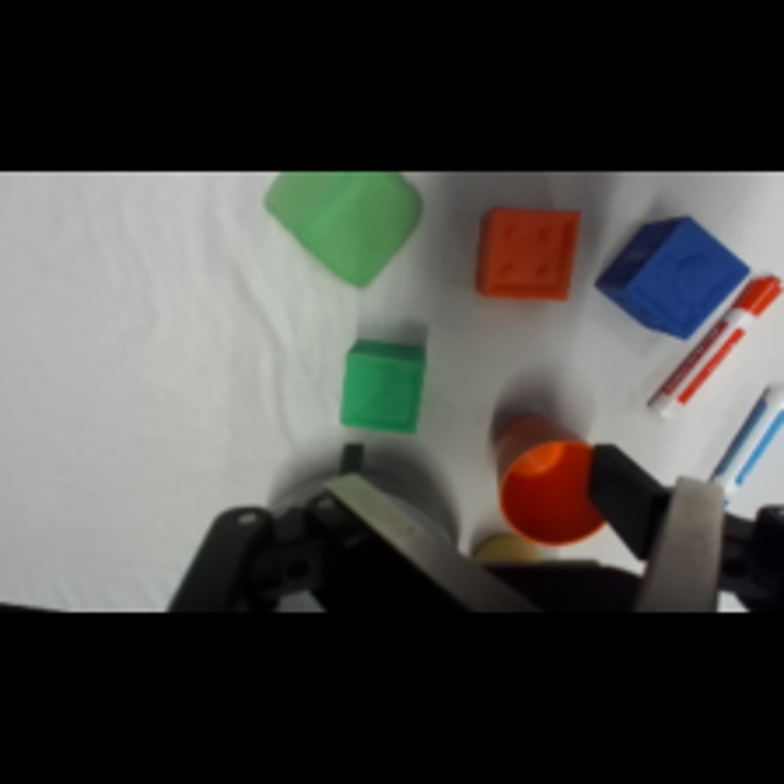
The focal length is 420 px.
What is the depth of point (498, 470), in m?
0.322
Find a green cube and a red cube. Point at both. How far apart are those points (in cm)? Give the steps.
Green cube: at (383, 386), depth ≈ 30.3 cm
Red cube: at (530, 253), depth ≈ 27.6 cm
Gap across the image ≈ 12.9 cm
Depth gap = 30.3 − 27.6 = 2.7 cm
Total distance = √(gap across the image² + depth gap²) = √(12.9² + 2.7²) = 13.2 cm
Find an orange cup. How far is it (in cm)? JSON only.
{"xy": [547, 488], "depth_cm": 35.9}
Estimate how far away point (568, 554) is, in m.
0.393
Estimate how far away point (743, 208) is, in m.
0.306
